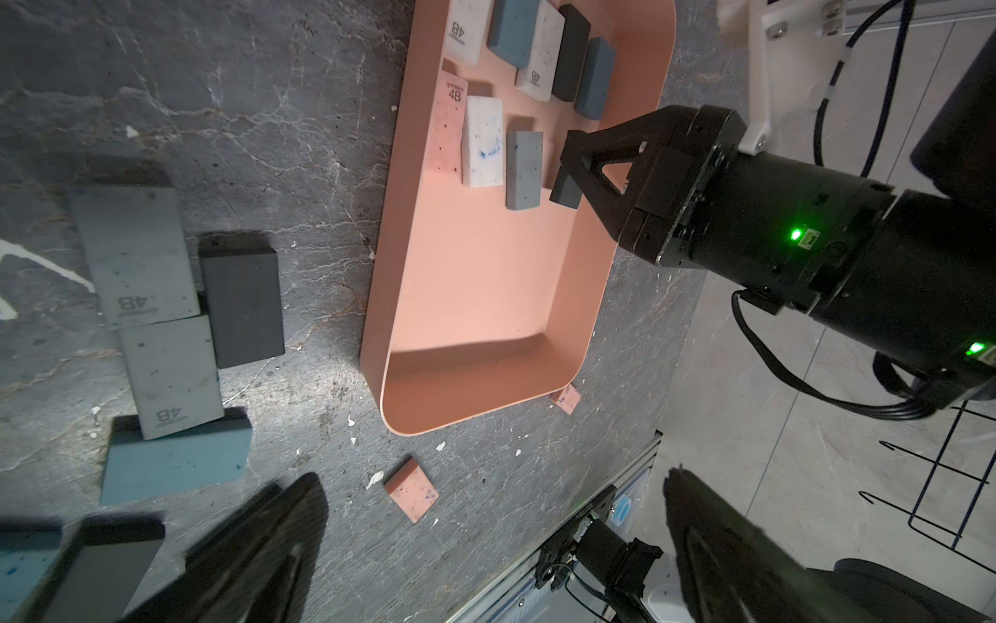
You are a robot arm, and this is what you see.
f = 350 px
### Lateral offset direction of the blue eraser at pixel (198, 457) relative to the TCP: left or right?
Left.

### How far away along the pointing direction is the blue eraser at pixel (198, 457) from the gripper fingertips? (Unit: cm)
Approx. 4.0 cm.

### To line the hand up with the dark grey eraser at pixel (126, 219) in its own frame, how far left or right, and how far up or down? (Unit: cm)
11.9 cm to the left and 5.9 cm up.

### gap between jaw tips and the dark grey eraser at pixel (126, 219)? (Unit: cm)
Approx. 14.1 cm.

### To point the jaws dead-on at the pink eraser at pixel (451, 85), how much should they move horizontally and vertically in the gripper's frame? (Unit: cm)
2.2 cm to the left and 9.8 cm up.

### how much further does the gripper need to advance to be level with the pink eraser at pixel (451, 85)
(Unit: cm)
Approx. 13.4 cm.

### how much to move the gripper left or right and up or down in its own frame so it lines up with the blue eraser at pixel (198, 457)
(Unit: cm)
12.5 cm to the left and 3.4 cm down.

